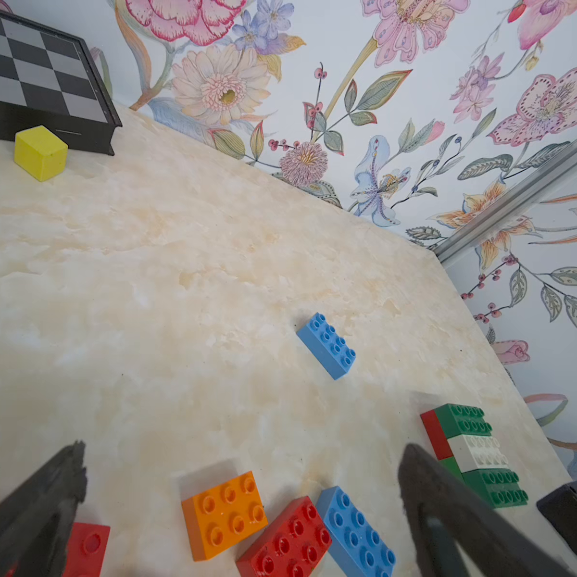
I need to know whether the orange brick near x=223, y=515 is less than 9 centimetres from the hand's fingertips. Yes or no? no
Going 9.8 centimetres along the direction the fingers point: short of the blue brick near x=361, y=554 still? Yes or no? no
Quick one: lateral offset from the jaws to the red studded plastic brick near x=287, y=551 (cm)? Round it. 3 centimetres right
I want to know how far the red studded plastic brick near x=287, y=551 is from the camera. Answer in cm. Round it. 21 centimetres
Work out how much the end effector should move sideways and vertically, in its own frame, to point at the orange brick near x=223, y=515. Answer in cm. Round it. 1 centimetre left; 13 centimetres down
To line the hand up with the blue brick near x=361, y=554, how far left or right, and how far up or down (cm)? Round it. 9 centimetres right; 18 centimetres down
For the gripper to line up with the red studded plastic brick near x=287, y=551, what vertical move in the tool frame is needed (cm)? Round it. 15 centimetres down
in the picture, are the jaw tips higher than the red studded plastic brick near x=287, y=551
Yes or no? yes
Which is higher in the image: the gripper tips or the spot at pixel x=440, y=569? the gripper tips
